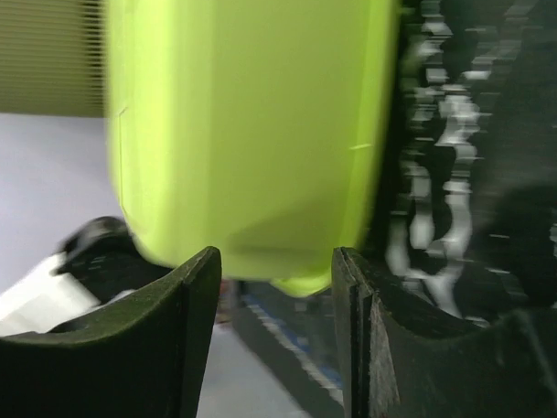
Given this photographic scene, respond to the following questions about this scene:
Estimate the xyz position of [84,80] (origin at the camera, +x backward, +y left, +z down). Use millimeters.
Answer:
(-451, 216, -143)

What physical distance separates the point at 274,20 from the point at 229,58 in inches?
0.76

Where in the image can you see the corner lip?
(302, 282)

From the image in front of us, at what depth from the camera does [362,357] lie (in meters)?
0.09

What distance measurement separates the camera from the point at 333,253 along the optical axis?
0.497 ft

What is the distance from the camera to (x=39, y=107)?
46.9 cm

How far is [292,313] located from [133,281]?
188 millimetres

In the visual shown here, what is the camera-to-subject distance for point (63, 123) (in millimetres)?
654

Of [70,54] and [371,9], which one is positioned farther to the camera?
[70,54]

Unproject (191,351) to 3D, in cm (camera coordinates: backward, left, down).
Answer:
(-10.5, 2.3, 3.7)

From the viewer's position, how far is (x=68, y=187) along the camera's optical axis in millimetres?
672

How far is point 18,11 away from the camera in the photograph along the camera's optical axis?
1.322ft

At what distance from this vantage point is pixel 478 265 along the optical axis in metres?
0.14

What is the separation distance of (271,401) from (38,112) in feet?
1.36

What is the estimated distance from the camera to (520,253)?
0.13 meters

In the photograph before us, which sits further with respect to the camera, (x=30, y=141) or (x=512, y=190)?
(x=30, y=141)

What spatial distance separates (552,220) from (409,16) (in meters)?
0.10
